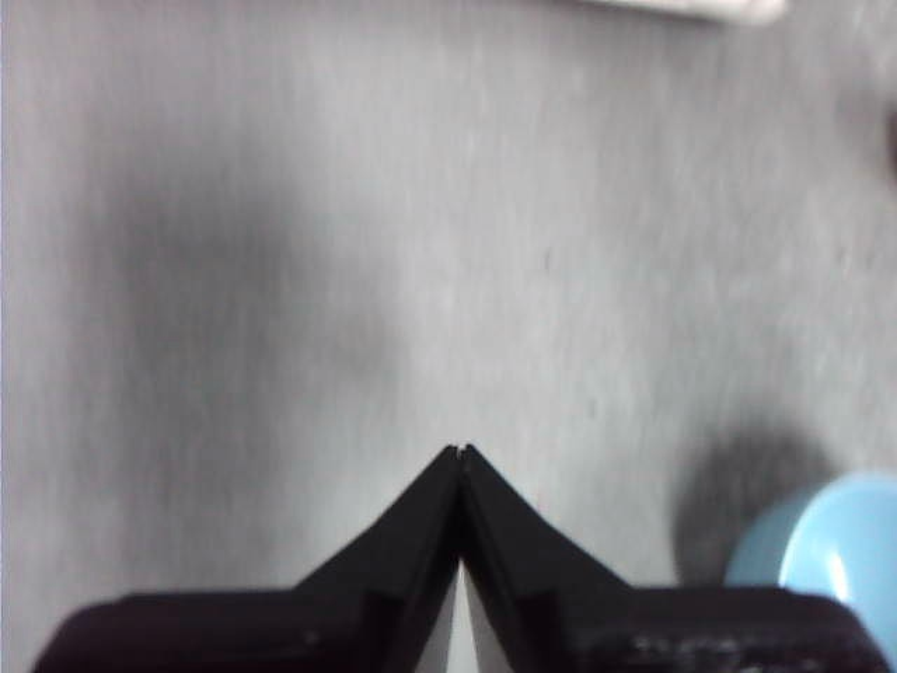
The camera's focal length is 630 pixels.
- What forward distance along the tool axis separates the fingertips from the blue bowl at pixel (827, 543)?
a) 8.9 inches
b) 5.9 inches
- b)
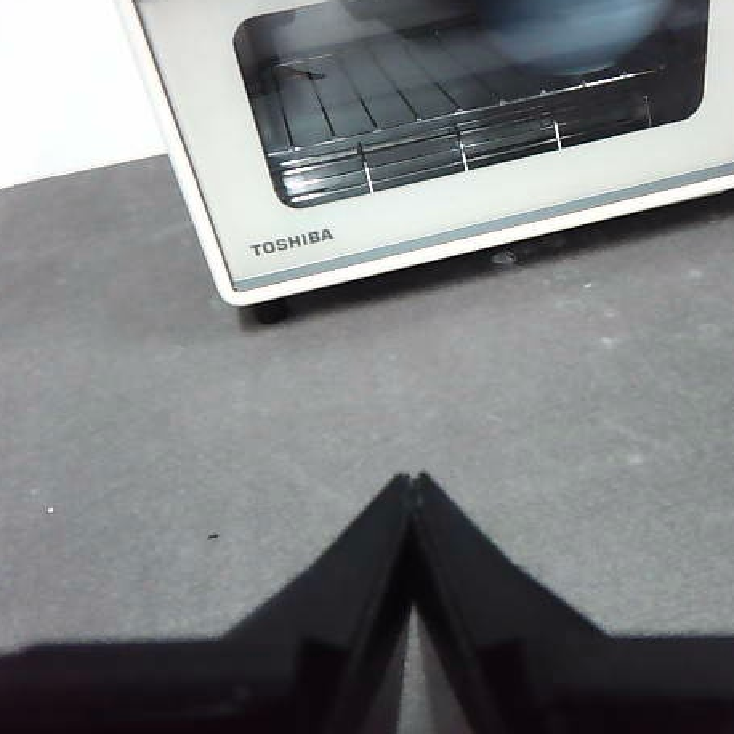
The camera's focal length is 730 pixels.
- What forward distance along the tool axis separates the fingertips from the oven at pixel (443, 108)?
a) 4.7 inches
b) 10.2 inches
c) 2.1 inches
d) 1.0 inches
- b)
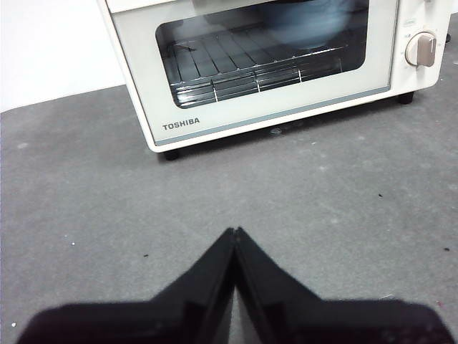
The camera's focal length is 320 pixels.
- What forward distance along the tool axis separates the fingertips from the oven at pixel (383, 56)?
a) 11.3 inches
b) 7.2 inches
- a)
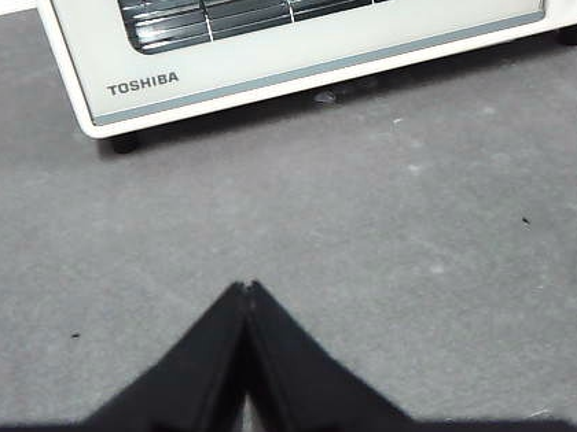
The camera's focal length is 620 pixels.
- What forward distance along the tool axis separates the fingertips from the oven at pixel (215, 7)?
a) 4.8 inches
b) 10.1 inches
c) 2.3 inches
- b)
